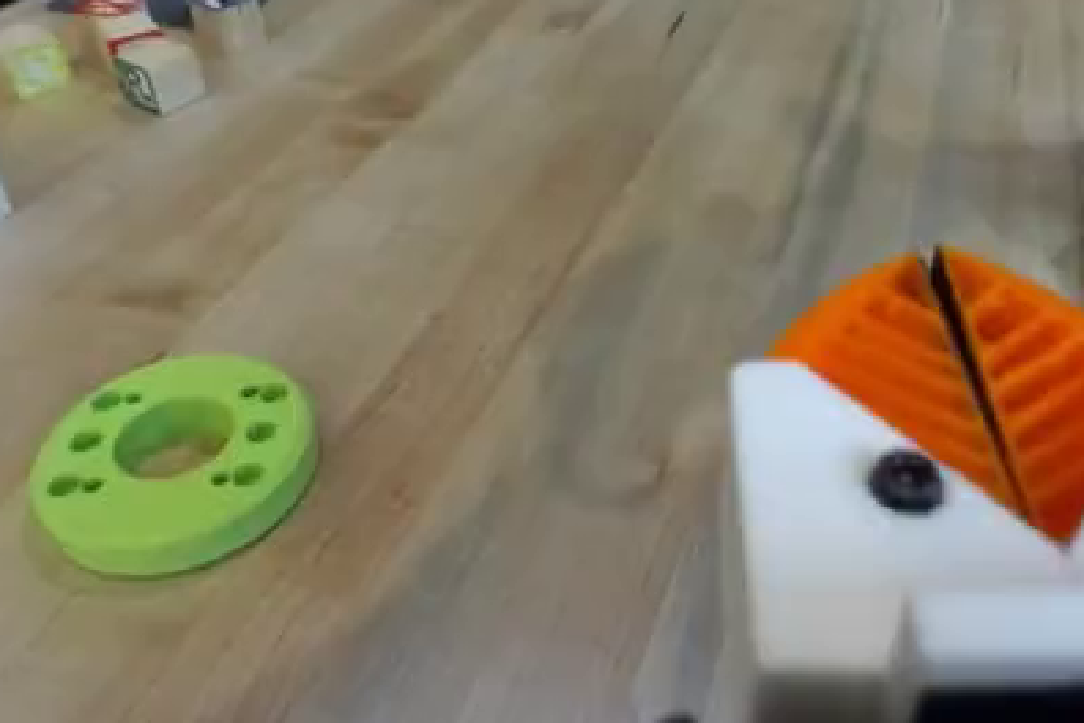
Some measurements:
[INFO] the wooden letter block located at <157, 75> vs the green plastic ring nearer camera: the green plastic ring
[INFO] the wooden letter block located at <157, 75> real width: 4.2 centimetres
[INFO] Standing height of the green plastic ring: 2.0 centimetres
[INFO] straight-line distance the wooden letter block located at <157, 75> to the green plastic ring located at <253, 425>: 28.0 centimetres
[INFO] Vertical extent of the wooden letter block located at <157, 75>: 3.2 centimetres
